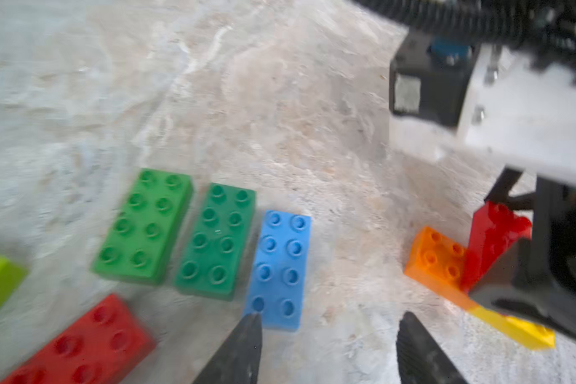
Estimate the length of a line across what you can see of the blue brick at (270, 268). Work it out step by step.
Real size ~ 3.0 cm
Edge pixels: (252, 265), (304, 275)
Apparent size = sqrt((304 - 252)**2 + (275 - 265)**2) = 53 px
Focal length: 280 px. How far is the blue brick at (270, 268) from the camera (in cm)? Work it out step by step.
Distance = focal length * real size / apparent size = 280 * 3.0 / 53 = 15.8 cm
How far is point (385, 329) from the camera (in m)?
0.174
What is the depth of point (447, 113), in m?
0.117
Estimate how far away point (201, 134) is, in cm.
23.1
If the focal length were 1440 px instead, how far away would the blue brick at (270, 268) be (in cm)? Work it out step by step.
Distance = focal length * real size / apparent size = 1440 * 3.0 / 53 = 81.5 cm
